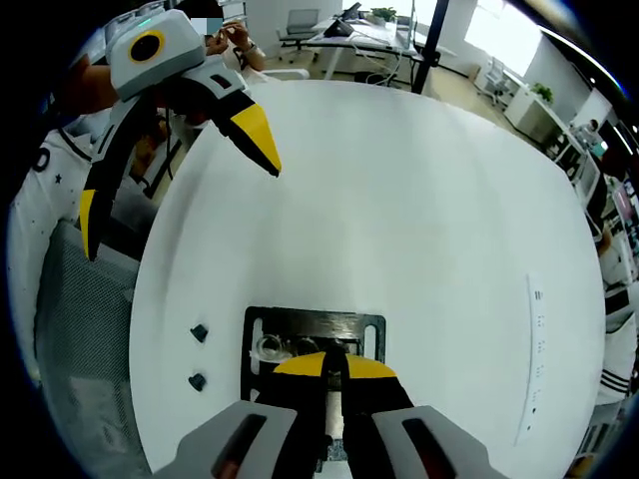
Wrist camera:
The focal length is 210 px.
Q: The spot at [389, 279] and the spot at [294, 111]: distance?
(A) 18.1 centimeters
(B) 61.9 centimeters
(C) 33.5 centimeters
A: C
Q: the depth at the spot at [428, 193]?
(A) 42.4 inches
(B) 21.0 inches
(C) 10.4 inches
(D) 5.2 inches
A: C
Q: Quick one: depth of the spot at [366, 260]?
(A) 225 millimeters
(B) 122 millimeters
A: A
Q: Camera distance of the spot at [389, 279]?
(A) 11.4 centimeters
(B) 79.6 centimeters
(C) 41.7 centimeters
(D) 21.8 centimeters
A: D
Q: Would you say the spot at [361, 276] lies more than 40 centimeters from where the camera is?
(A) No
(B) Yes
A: A
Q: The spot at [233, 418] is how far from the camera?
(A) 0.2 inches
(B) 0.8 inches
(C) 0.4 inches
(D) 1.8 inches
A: D
